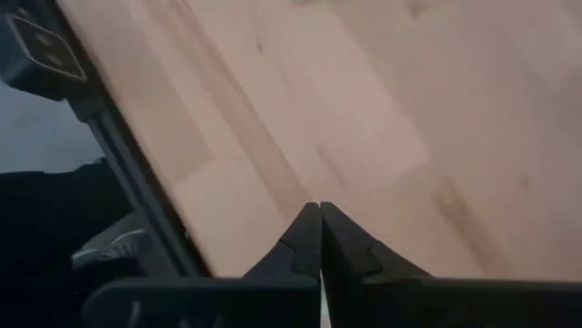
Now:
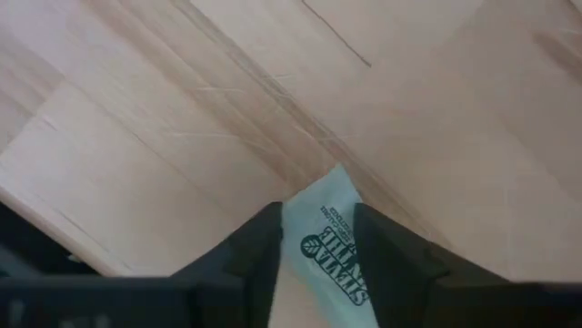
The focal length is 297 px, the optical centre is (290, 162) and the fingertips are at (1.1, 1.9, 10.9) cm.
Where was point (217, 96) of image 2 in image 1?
[266, 170]
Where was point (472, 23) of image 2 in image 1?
[402, 179]
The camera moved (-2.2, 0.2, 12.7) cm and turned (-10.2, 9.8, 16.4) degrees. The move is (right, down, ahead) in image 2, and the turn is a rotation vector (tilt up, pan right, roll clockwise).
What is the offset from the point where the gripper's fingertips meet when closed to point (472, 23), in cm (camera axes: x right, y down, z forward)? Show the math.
Match in image 1: (402, 179)
Lens distortion: small
With the camera's turn undone = (402, 179) rotated by (10.2, -9.8, -16.4) degrees = (341, 103)
Parallax in x = 341 - 472 = -131 px
Pixels from centre = 341 - 290 = 51 px
Depth = (focal length * move right - pixels from centre * move ahead) / parallax = (297 * (-2.2) - 51 * 12.7) / (-131) = (-653.4 - 647.7) / (-131) = -1301.1 / (-131) = 9.9 cm
Right of the camera = (x - centre x) * depth / focal length = (472 - 290) * 9.9 / 297 = 6.1 cm
Down from the camera = (y - centre y) * depth / focal length = (23 - 162) * 9.9 / 297 = -4.6 cm
From the fingertips = (right, down, depth) - fingertips = (6.1, -4.6, 9.9) - (1.1, 1.9, 10.9) = (5.0, -6.5, -1.0) cm
Between the fingers? no
